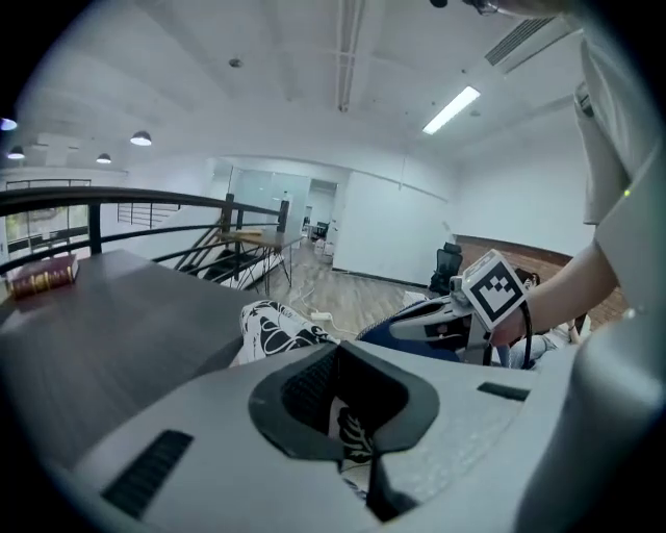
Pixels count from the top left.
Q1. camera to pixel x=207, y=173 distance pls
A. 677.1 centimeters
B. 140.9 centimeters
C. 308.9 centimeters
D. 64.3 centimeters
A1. C

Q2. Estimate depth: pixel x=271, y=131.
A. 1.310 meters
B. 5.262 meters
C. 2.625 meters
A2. C

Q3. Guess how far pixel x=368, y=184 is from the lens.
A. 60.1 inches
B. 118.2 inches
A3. B

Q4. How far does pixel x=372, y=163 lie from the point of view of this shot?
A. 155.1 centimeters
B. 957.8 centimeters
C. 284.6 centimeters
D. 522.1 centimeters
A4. C

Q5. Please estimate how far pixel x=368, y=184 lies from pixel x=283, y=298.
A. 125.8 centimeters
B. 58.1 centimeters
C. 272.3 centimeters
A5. C

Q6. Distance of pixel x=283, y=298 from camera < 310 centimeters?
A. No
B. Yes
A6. B

